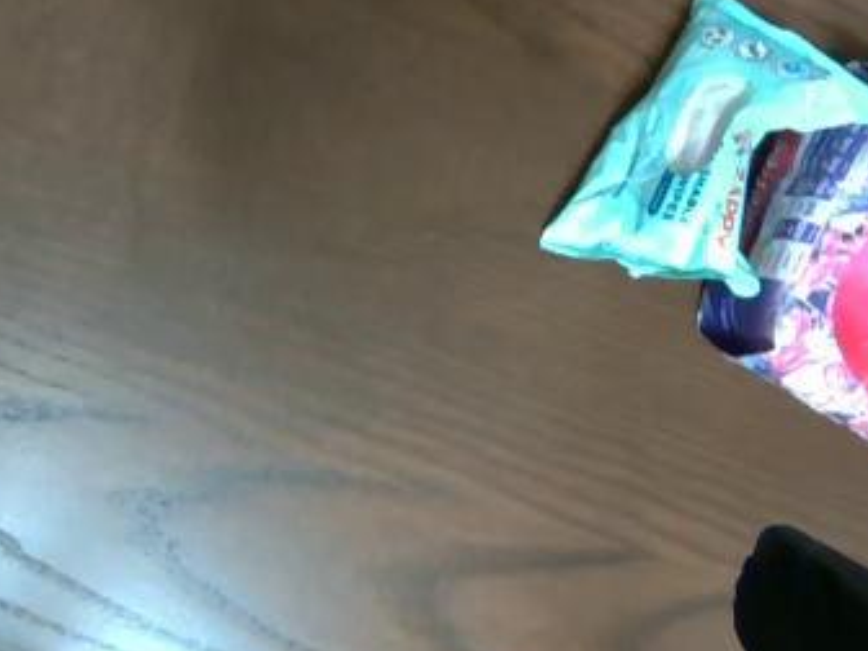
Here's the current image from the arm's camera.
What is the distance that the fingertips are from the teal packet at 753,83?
About 29.4cm
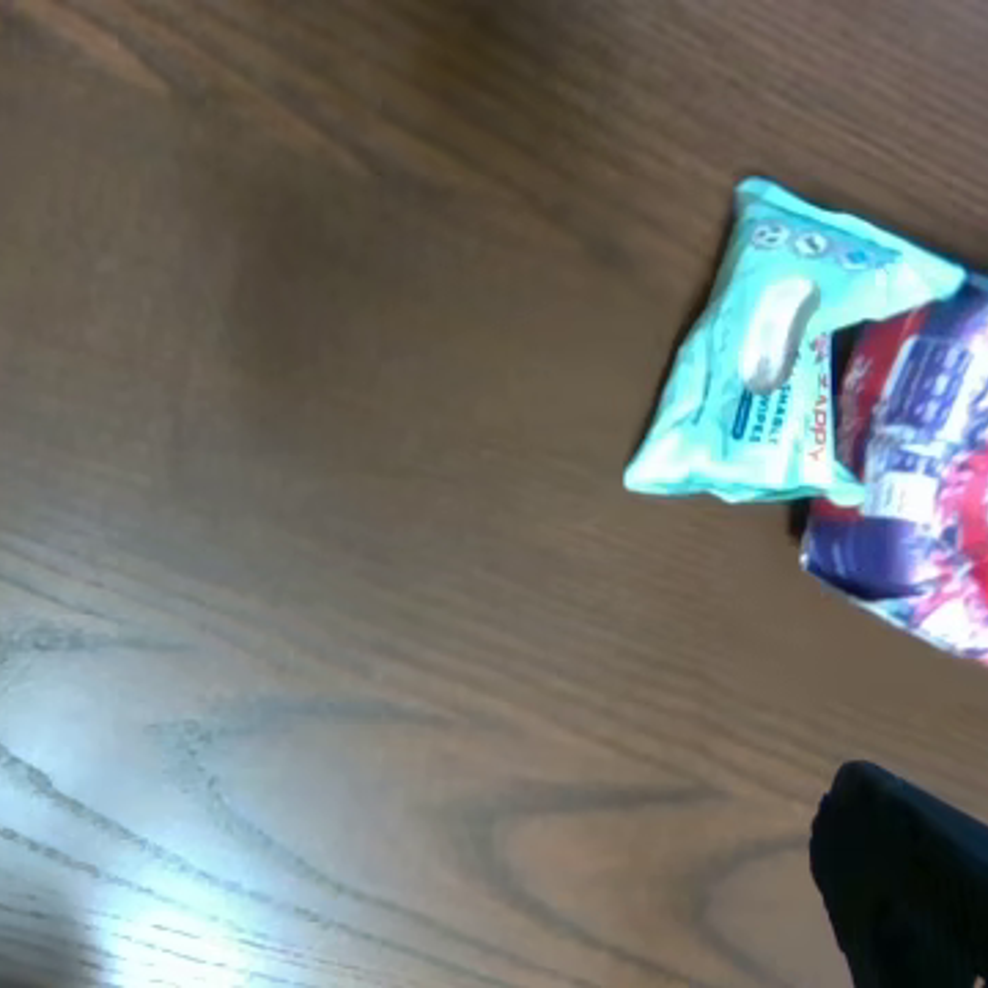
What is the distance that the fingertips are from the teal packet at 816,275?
About 30.0cm
